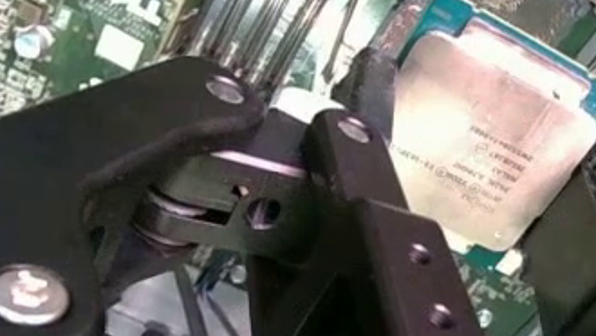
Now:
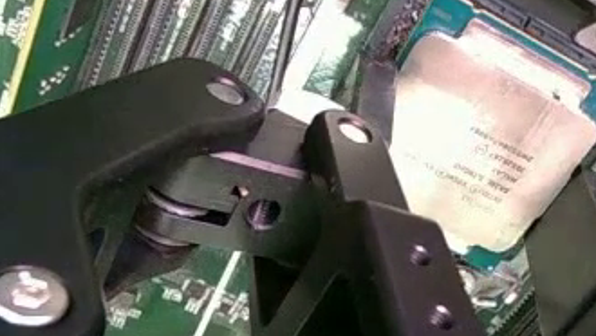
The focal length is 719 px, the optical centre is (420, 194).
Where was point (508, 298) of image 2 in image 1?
hidden
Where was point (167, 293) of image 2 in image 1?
hidden
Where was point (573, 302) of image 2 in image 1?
on the gripper
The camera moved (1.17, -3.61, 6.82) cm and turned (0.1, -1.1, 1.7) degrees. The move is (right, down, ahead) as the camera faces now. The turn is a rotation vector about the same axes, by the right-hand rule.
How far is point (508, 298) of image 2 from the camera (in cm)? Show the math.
Same point in image 1: hidden, so can't triangulate
Estimated depth ~ 18.8 cm
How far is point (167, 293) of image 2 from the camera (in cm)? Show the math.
Same point in image 1: hidden, so can't triangulate
Estimated depth ~ 19.5 cm
